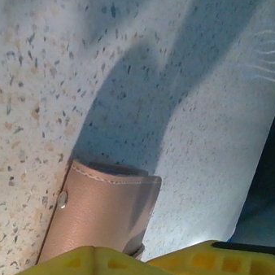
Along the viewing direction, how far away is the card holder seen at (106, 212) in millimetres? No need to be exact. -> 127 millimeters
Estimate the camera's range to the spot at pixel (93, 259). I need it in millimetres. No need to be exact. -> 79 millimeters
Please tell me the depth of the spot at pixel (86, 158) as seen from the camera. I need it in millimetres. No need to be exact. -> 138 millimeters
